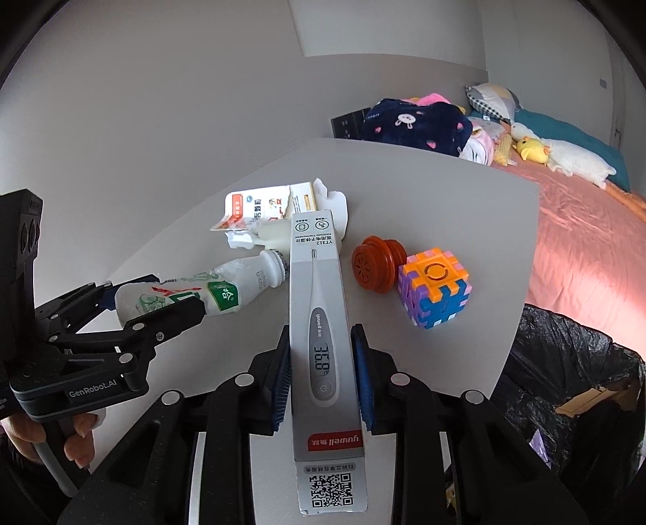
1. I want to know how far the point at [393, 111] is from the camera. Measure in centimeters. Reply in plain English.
The estimated depth of the point at [393, 111] from the camera is 51.8 centimeters.
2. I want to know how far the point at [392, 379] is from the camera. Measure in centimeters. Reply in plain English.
The estimated depth of the point at [392, 379] from the camera is 7.5 centimeters.
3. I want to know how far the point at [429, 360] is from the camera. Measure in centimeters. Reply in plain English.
The estimated depth of the point at [429, 360] from the camera is 15.0 centimeters.
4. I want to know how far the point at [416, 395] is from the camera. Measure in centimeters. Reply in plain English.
The estimated depth of the point at [416, 395] from the camera is 6.7 centimeters.
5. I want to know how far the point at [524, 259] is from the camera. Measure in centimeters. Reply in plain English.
The estimated depth of the point at [524, 259] from the camera is 18.6 centimeters.
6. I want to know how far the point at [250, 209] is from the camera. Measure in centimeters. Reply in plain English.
The estimated depth of the point at [250, 209] from the camera is 27.9 centimeters.
